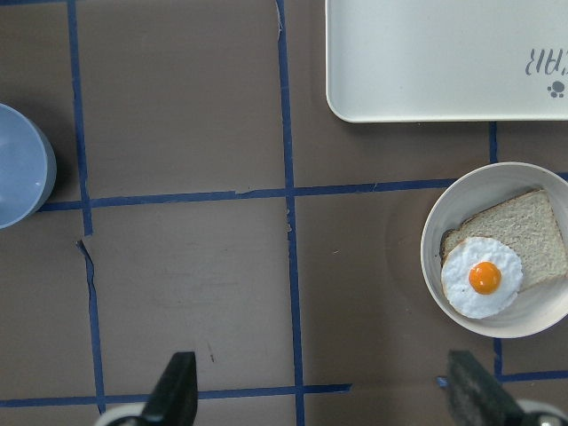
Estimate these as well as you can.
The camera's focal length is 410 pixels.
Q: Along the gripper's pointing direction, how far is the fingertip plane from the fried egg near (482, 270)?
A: Around 0.30 meters
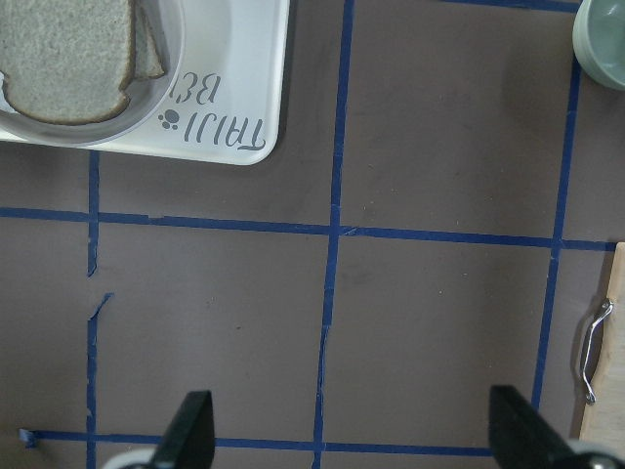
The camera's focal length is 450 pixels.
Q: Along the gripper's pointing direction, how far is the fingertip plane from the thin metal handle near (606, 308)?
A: Around 0.32 meters
